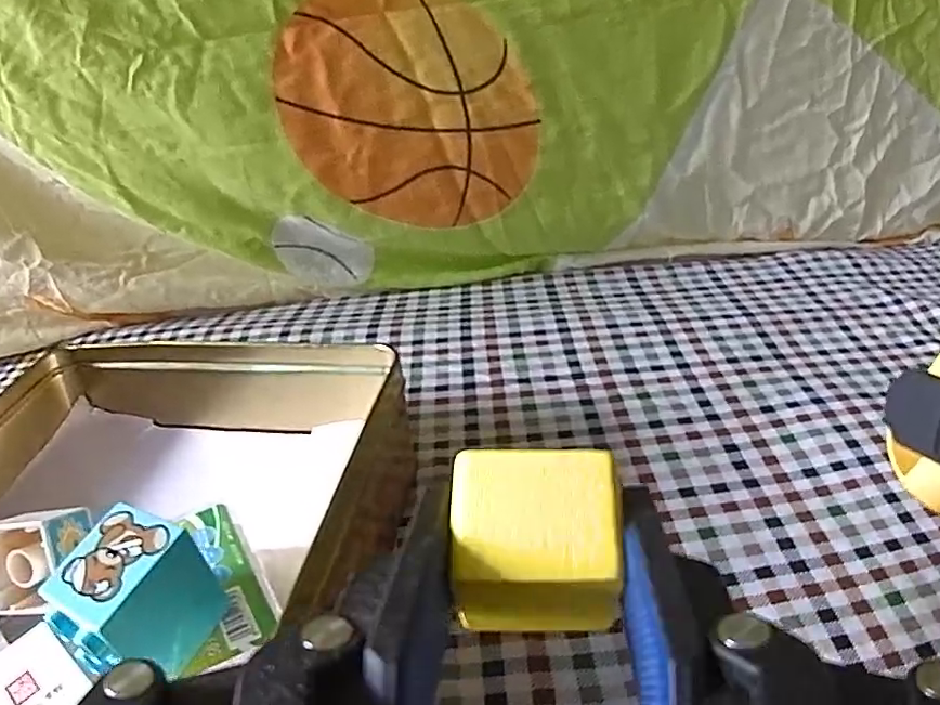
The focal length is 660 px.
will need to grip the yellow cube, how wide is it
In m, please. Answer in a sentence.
The real-world width of the yellow cube is close to 0.027 metres.
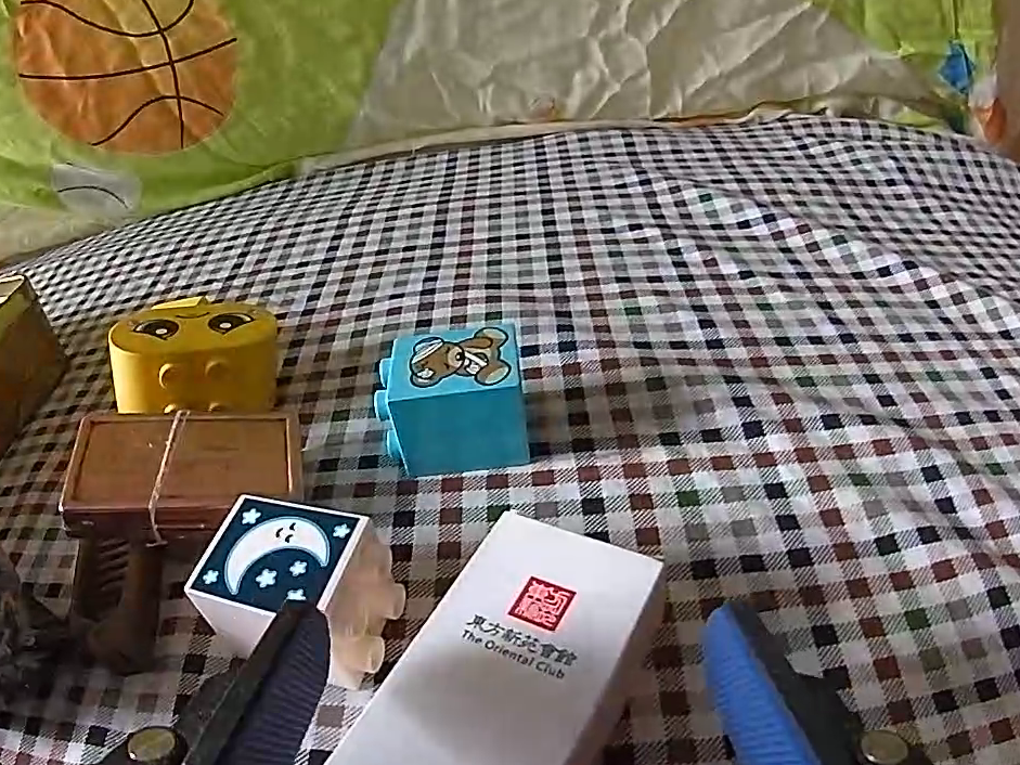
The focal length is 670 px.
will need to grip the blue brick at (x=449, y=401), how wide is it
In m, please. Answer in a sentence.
The real-world width of the blue brick at (x=449, y=401) is close to 0.042 metres.
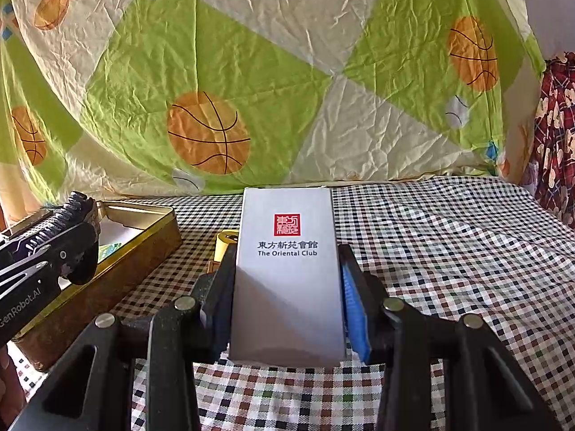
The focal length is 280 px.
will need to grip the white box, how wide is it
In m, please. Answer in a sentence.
The real-world width of the white box is close to 0.039 metres.
